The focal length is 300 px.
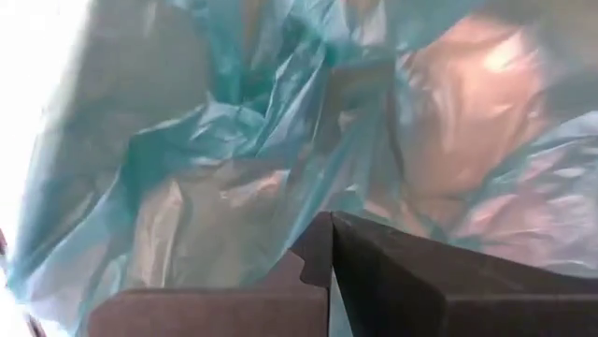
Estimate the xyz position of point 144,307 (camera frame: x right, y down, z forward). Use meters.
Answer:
(-0.019, 0.017, 0.037)

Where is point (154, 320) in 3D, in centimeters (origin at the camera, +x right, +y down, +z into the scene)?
(-1.8, 1.9, 3.7)

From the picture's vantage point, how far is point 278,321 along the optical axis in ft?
0.122

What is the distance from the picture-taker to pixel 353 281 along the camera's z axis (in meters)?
0.086

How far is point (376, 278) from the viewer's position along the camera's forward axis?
0.233ft

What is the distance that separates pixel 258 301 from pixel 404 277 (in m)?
0.034

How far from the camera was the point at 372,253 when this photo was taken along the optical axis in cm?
7.3

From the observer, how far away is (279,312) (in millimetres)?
37

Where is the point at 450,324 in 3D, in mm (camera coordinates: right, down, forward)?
(22, 22, 43)

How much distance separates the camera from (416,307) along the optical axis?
2.12 inches

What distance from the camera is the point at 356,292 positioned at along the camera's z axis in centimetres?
8.4

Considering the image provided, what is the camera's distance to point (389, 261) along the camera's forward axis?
0.212ft

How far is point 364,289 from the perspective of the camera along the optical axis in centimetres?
7.8
